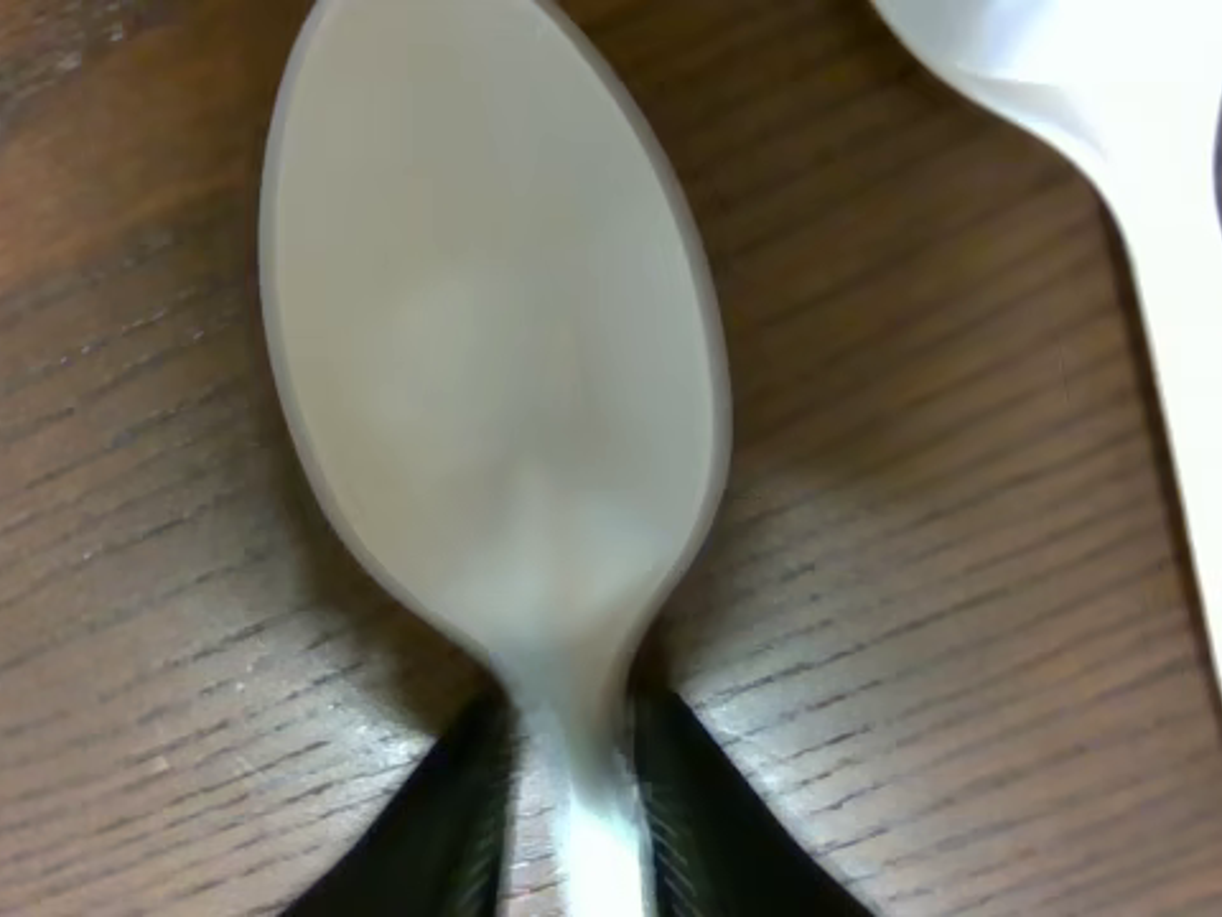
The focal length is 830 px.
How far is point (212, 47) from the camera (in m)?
0.074
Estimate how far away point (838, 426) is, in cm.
8.5
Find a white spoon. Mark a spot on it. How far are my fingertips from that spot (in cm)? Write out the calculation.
Where the fingertips would meet: pixel (561, 758), depth ≈ 9.5 cm
White spoon: pixel (495, 329), depth ≈ 8.0 cm
Ahead = object depth − fingertip depth = 8.0 − 9.5 = -1.5 cm
Right of the fingertips ≈ -0.6 cm
Down from the fingertips ≈ -4.7 cm
Total distance = √(ahead² + right² + down²) = √((-1.5)² + (-0.6)² + (-4.7)²) = 5.0 cm
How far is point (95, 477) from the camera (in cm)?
8.6
